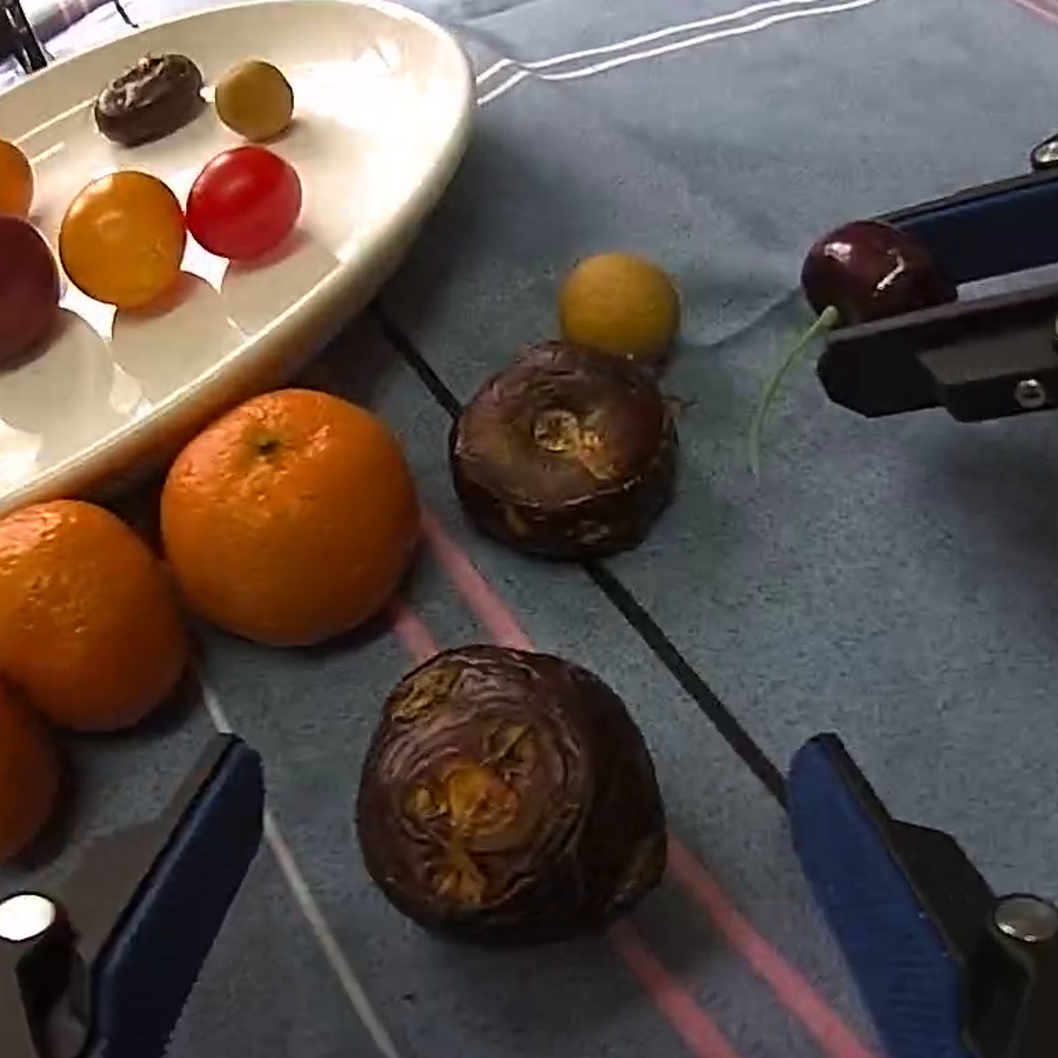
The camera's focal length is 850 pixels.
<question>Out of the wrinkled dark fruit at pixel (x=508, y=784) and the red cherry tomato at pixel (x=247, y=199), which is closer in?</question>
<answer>the wrinkled dark fruit</answer>
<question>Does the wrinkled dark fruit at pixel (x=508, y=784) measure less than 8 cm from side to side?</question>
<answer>yes</answer>
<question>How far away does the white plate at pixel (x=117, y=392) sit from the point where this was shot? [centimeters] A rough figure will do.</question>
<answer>19 cm</answer>
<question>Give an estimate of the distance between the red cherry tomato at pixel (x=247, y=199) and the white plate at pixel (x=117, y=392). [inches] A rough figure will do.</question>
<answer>2 in</answer>
